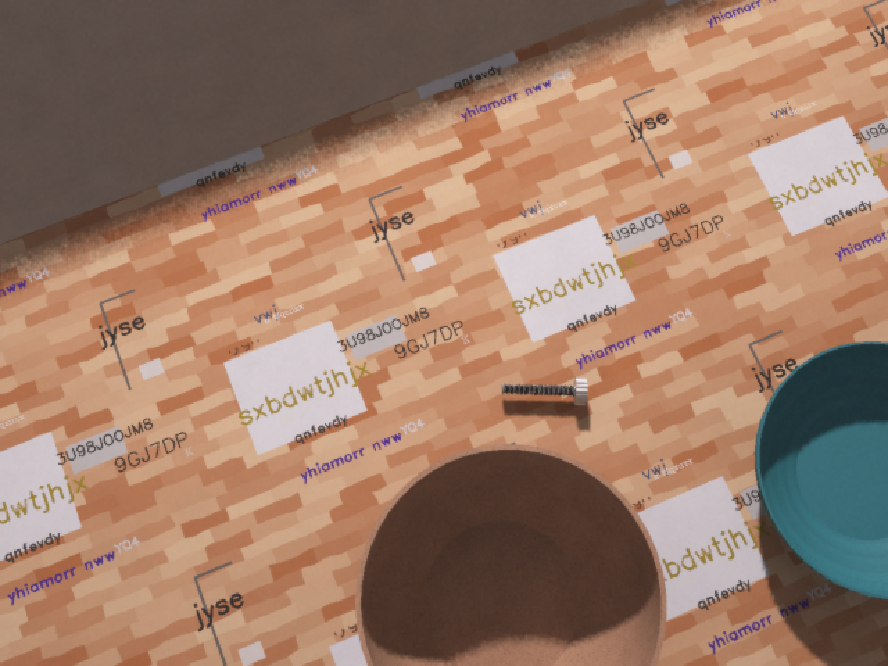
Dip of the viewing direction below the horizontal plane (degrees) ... 75
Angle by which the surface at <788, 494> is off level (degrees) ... 28
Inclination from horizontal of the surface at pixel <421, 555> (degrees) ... 46
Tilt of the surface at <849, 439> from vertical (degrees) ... 90
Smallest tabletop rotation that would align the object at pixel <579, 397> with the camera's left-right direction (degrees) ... 2
